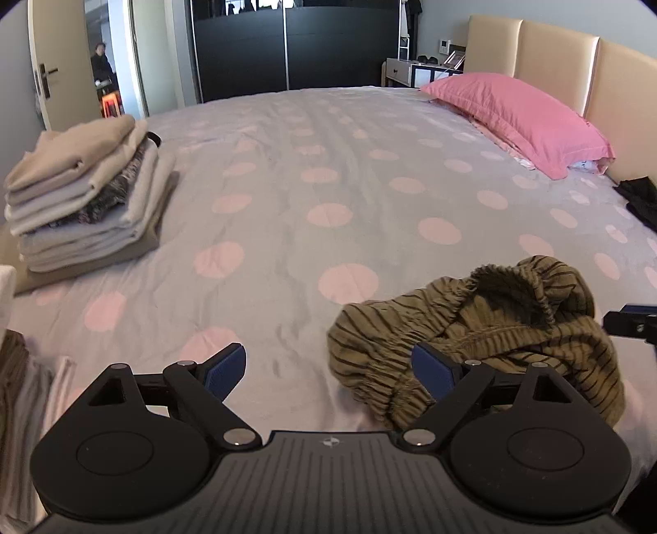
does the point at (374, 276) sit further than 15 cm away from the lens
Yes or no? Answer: yes
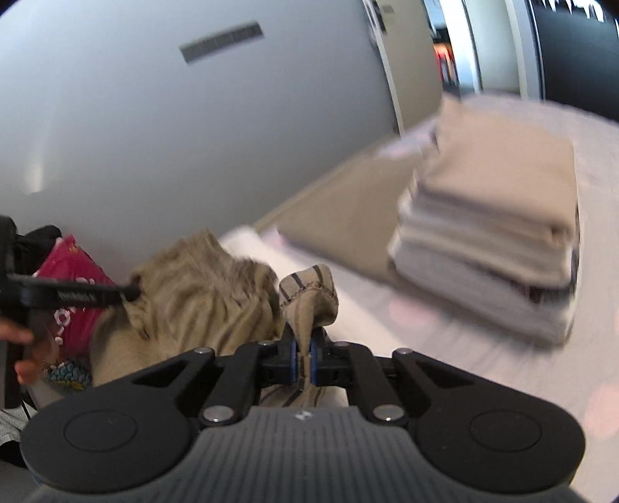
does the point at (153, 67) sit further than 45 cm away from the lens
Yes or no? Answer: yes
